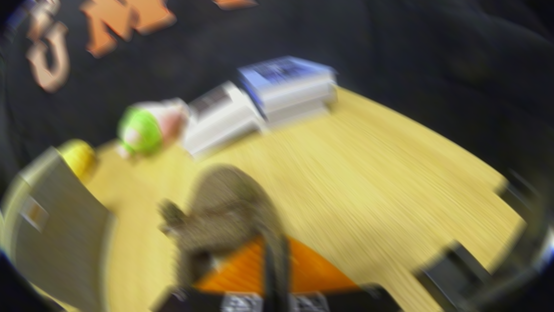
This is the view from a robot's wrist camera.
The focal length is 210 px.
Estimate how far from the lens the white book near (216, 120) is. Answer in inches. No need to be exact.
16
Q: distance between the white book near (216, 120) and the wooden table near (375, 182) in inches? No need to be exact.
12
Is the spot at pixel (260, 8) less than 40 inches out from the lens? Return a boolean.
true
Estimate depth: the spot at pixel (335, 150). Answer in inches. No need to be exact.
12
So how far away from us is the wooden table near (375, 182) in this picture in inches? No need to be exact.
9
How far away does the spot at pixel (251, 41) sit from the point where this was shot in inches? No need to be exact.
26
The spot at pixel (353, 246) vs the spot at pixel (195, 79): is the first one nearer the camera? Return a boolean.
true
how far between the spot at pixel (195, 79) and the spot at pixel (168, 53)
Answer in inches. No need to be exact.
6
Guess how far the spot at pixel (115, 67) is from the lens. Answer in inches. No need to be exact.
21
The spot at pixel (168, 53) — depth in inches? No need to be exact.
23
